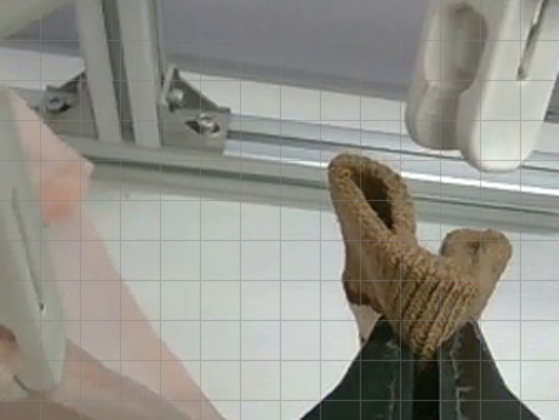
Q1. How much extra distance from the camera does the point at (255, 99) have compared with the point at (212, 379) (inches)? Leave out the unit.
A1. 4.6

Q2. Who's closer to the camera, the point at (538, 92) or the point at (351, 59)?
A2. point at (538, 92)

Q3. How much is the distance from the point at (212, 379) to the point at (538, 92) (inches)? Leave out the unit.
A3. 16.3

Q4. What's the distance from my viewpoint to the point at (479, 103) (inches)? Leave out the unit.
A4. 4.6

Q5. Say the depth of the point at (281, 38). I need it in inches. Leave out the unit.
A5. 26.8

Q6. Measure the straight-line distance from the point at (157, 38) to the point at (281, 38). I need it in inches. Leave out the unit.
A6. 7.6

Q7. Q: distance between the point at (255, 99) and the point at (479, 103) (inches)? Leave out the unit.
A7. 20.3

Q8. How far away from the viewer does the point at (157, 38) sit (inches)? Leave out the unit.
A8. 19.9

